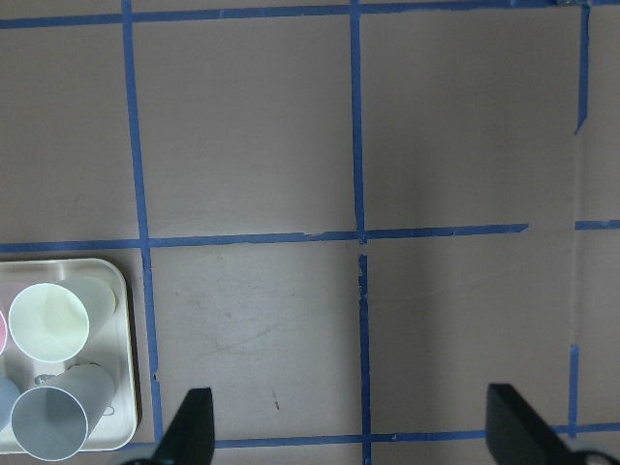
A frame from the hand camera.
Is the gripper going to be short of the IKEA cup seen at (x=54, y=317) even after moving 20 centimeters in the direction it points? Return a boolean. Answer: True
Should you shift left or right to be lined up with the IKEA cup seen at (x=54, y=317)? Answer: Left
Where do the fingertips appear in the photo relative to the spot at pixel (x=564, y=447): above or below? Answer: Above
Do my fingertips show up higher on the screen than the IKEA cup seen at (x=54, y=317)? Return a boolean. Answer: False
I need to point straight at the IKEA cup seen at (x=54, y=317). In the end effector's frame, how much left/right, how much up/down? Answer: Left: 28.8 centimeters and down: 6.5 centimeters
